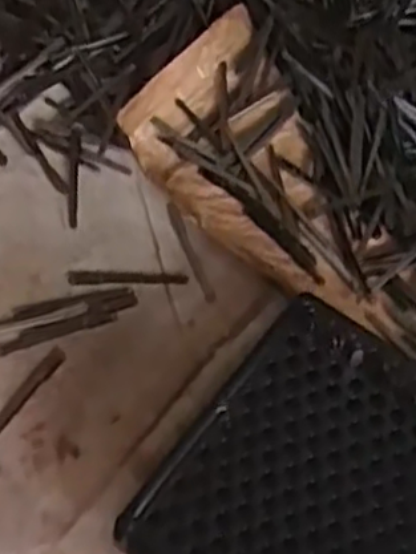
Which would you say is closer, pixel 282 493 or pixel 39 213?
pixel 282 493

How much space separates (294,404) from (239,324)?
0.09 m

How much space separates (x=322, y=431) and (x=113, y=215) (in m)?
0.20

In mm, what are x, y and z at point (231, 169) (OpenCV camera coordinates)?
(15, -65, 528)

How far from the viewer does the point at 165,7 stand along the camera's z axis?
58.6 centimetres

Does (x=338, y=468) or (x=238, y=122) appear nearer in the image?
(x=338, y=468)

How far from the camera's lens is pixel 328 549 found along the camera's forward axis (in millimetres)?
369

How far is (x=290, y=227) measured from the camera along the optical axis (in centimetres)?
50.7

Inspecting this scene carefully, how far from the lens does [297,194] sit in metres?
0.52

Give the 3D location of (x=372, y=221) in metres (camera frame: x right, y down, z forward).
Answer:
(0.097, -0.033, 0.508)

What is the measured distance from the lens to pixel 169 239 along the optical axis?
1.696 ft

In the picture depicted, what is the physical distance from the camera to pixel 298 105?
0.54 m

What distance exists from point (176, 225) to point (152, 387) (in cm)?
10.5

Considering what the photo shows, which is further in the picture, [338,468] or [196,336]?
[196,336]

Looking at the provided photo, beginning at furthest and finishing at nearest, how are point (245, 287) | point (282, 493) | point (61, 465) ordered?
point (245, 287), point (61, 465), point (282, 493)

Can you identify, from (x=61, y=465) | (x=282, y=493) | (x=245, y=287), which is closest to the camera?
(x=282, y=493)

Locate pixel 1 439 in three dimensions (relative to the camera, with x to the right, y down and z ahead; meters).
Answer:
(-0.108, 0.085, 0.459)

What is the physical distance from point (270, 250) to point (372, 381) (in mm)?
124

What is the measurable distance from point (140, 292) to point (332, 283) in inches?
4.36

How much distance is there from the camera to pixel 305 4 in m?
0.58

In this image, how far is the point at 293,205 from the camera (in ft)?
1.69

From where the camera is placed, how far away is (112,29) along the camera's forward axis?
0.58 meters
